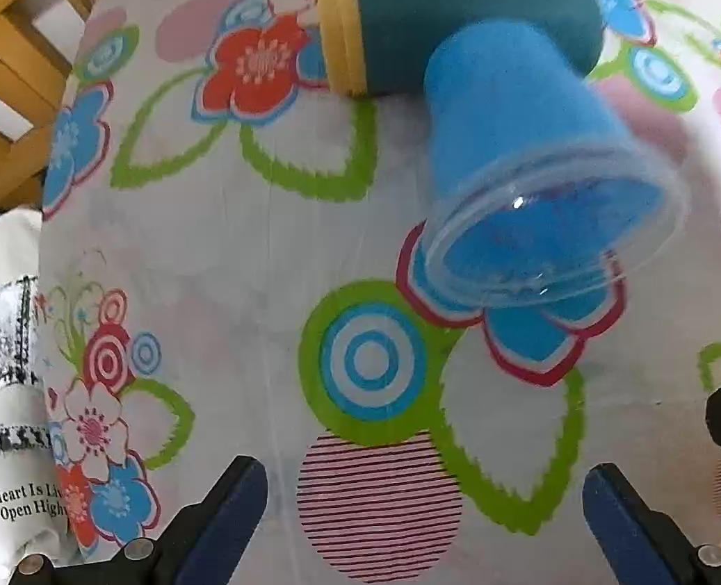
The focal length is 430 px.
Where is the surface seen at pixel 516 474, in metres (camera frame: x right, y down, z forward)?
(0.054, 0.063, 0.132)

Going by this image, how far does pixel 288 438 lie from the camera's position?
14.4 cm

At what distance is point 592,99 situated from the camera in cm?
9.7

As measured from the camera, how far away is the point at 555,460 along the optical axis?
13.1 cm

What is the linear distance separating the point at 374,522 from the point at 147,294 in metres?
0.126

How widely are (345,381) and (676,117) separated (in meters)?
0.200

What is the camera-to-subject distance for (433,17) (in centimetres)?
12.3

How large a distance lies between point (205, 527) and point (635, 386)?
5.88 inches

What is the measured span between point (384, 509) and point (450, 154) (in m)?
0.116

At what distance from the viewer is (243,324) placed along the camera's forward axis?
0.155 m

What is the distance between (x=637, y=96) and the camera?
6.32 inches

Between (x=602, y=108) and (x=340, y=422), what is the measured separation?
129 millimetres

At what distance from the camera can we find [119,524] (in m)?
0.143

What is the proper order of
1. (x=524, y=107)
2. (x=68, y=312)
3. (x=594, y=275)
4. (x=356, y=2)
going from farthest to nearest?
(x=68, y=312) > (x=594, y=275) > (x=356, y=2) > (x=524, y=107)

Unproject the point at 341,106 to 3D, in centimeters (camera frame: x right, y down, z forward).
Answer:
(-1.0, -8.0, 17.2)

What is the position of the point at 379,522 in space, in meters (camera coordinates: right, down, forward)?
(0.005, 0.080, 0.133)

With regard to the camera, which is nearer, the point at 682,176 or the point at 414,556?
the point at 414,556

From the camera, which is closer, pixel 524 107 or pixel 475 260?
pixel 524 107

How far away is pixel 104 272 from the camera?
168mm

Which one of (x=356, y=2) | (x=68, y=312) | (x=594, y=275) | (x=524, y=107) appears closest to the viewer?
(x=524, y=107)

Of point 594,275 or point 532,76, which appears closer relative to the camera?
point 532,76

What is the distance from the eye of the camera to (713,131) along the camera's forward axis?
153 millimetres

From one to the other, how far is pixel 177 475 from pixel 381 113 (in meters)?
0.166
